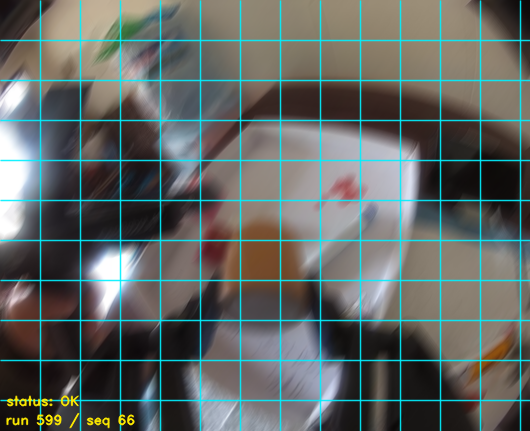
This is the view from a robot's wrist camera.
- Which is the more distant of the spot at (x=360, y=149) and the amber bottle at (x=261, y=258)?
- the spot at (x=360, y=149)
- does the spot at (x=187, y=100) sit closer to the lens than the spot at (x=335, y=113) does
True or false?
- false
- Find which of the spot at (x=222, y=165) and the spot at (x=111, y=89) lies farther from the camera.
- the spot at (x=111, y=89)
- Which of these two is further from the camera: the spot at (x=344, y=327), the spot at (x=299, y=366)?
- the spot at (x=299, y=366)
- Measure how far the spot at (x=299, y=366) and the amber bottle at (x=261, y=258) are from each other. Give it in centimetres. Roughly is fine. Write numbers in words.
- twelve centimetres
